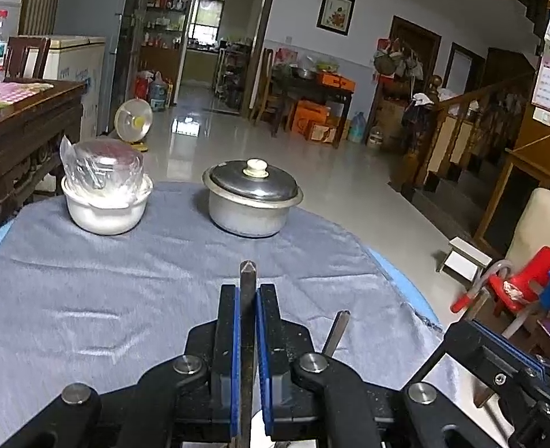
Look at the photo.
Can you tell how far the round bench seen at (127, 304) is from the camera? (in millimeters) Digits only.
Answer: 490
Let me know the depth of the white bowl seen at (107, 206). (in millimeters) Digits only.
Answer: 572
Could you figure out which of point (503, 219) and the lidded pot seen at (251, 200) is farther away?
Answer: point (503, 219)
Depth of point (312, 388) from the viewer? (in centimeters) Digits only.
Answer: 7.7
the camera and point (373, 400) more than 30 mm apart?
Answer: Yes
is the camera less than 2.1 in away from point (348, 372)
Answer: No
